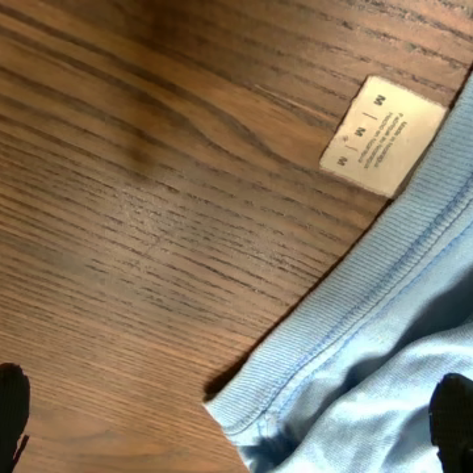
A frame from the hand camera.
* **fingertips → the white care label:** 3.0 inches
